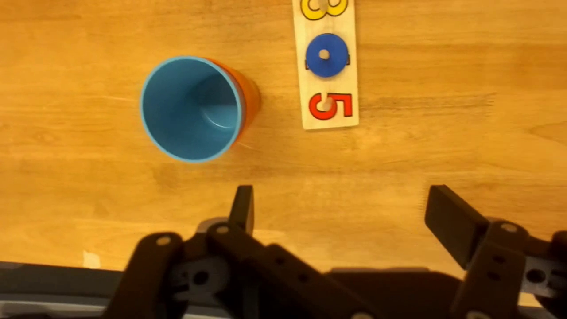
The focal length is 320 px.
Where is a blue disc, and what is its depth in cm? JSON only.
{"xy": [335, 65], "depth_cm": 29.1}
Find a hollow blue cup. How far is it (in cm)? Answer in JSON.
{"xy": [177, 111], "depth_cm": 28.9}
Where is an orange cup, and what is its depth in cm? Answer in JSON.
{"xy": [250, 95], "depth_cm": 28.4}
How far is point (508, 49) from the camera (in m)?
0.285
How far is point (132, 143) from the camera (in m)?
0.370
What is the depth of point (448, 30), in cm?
28.9
